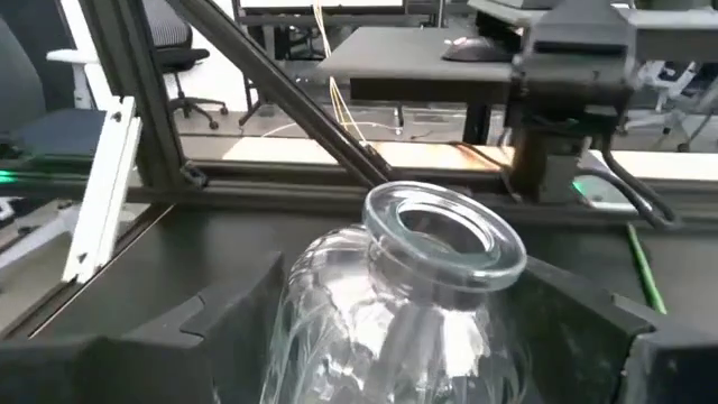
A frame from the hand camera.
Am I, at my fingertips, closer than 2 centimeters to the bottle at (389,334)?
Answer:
No
